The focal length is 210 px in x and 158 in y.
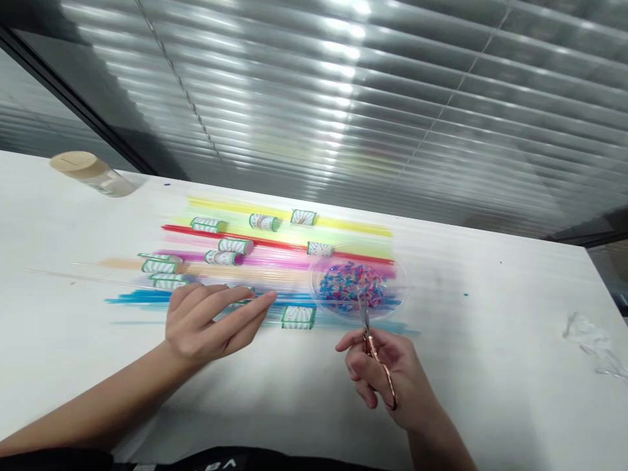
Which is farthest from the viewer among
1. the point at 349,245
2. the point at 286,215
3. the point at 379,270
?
the point at 286,215

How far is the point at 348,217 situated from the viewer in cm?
40.0

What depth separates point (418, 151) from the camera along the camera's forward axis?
348 millimetres

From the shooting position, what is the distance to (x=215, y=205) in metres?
0.407

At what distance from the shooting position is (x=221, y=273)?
1.120 ft

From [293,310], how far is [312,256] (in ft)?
0.355

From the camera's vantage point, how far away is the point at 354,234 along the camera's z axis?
0.374 m

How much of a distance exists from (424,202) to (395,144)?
0.224 metres

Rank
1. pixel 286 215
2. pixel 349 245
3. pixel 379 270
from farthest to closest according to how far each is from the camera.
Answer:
pixel 286 215 → pixel 349 245 → pixel 379 270

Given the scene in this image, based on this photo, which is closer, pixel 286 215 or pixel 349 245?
pixel 349 245

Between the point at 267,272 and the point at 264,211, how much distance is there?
0.151 meters

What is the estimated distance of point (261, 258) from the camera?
35.3 cm

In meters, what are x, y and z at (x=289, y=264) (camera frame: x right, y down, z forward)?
(-0.037, 0.062, 0.344)

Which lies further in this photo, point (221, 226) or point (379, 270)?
point (221, 226)

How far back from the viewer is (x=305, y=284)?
1.046 feet

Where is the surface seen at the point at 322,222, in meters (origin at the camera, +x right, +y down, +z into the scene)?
(0.018, -0.032, 0.392)

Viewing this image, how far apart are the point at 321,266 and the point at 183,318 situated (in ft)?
0.612

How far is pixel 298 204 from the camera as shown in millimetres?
424

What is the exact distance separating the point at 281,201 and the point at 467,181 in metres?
0.396

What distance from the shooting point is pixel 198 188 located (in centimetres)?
41.9

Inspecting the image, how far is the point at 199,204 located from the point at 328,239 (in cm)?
24.7

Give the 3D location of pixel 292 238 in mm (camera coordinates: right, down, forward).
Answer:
(-36, 7, 372)
